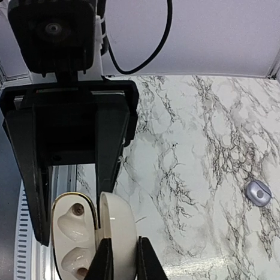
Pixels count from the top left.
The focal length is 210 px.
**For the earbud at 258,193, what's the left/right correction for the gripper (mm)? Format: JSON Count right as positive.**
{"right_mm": 280}

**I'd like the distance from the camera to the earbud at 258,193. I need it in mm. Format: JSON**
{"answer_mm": 357}

